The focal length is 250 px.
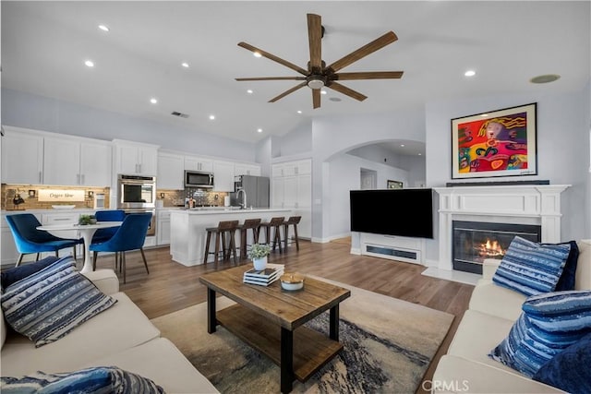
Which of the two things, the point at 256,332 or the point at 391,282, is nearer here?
the point at 256,332

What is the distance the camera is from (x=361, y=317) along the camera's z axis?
2465 mm

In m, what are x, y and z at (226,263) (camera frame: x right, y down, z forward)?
(-1.20, 1.16, 4.39)

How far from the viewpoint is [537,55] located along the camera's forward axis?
2.88 metres

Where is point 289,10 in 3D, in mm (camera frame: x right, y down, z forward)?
(-65, -2024, 2736)

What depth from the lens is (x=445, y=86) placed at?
386 centimetres

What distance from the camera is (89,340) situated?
51.3 inches

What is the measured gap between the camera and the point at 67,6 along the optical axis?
3.16 m

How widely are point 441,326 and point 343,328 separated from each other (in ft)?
3.01

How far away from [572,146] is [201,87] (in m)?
6.39

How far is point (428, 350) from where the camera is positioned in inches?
77.0

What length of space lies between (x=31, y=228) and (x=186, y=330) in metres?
3.29

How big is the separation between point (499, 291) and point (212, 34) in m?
4.12

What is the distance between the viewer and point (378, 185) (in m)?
9.42

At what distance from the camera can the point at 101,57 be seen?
427 centimetres

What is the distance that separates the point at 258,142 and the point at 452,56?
250 inches

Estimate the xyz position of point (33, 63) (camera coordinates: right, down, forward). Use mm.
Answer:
(-4331, -2215, 4172)

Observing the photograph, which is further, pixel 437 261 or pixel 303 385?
pixel 437 261

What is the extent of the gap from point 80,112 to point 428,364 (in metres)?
7.15

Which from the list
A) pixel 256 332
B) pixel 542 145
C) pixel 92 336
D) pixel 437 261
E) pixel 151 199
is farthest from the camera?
pixel 151 199

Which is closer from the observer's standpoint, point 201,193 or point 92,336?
point 92,336

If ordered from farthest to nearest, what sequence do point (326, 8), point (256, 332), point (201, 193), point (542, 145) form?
point (201, 193) → point (542, 145) → point (326, 8) → point (256, 332)

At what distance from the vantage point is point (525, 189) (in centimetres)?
347
